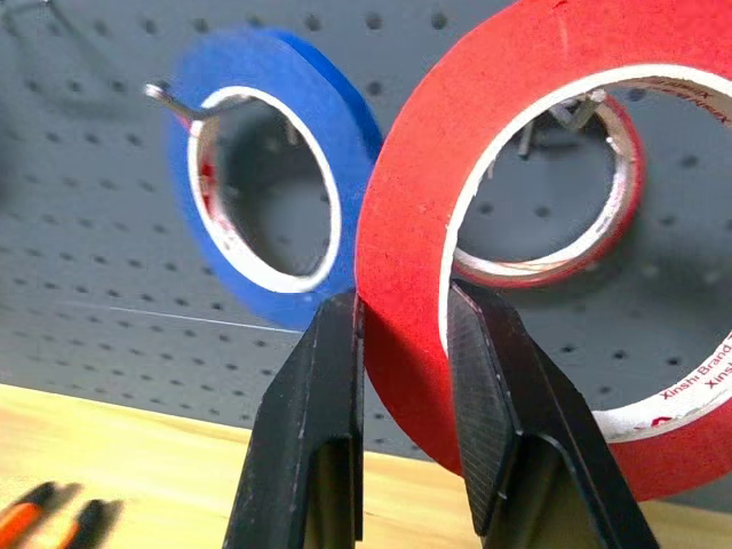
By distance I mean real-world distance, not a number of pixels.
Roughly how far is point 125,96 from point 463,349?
202 mm

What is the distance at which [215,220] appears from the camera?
195mm

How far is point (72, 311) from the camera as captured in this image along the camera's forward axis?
0.297 metres

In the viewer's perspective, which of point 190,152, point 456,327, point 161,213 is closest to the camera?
point 456,327

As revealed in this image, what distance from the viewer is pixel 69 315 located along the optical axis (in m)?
0.300

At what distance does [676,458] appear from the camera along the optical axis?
0.322 feet

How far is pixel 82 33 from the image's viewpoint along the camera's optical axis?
19.5cm

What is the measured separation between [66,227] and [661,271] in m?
0.307

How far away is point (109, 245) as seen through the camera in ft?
0.842

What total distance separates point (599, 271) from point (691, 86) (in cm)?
12.3

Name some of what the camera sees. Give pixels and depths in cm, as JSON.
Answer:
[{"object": "thinner red roll", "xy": [611, 206], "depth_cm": 17.7}]

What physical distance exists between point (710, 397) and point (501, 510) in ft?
0.225

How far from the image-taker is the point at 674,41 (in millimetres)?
81

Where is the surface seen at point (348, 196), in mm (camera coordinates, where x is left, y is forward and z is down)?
(5, 147, -25)

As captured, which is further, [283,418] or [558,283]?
[558,283]

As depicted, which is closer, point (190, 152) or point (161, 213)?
point (190, 152)

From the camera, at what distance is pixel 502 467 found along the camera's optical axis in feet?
0.202

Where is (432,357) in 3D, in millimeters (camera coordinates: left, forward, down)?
(-14, 94, 17)
